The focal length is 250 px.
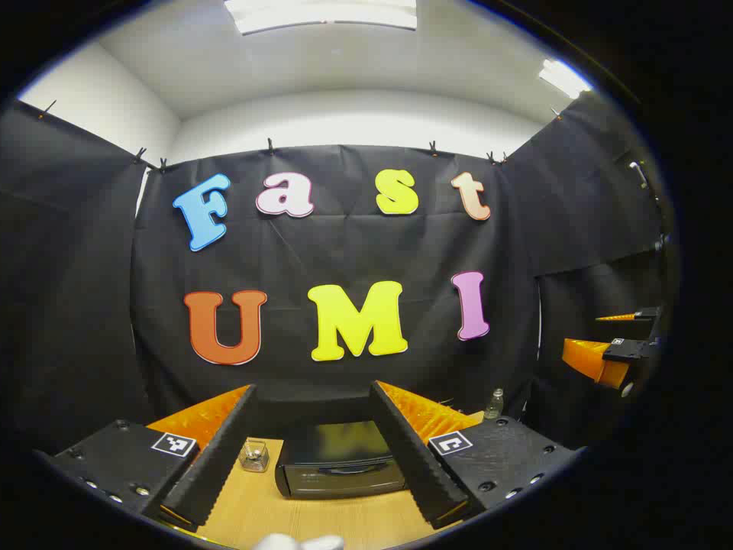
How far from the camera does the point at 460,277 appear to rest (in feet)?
2.752

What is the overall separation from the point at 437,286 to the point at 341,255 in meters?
0.359

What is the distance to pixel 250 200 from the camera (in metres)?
0.765

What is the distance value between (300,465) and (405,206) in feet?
3.212

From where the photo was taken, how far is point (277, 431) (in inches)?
23.66

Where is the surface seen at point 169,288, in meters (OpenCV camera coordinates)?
(-0.652, 0.048, 0.622)

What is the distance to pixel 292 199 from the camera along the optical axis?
2.642 ft

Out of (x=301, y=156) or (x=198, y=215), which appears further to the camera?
(x=301, y=156)

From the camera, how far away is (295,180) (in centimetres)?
81.3

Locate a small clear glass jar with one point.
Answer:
[253, 455]

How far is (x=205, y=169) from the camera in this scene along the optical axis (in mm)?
735

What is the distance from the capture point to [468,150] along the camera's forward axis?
1.069 m

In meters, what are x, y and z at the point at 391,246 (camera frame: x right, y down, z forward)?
(0.089, -0.113, 0.850)

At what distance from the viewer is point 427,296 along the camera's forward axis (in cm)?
82.8

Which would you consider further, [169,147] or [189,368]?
[169,147]

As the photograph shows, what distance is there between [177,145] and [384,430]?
1.530 meters

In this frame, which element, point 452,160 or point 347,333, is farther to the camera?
point 452,160

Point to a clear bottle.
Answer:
(495, 404)

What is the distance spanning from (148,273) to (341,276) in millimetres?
686
